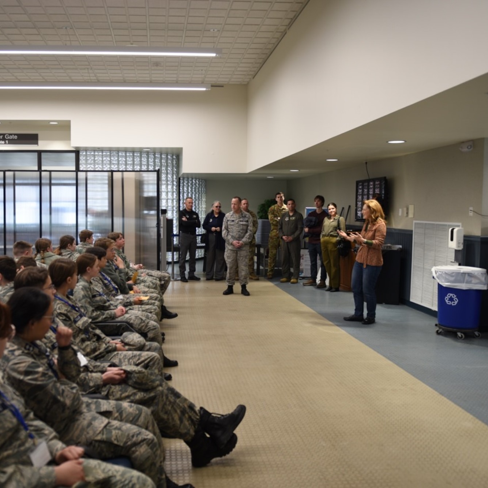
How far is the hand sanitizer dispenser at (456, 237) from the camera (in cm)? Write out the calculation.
Edges: (456, 227), (455, 249)
Physical size ≈ 27.2 cm
Size in pixels = √((456 - 455)² + (249 - 227)²) = 22 px
Focal length ≈ 520 px
Distance = focal length × physical size / size in pixels = 520 × 27.2 / 22 = 642.9 cm
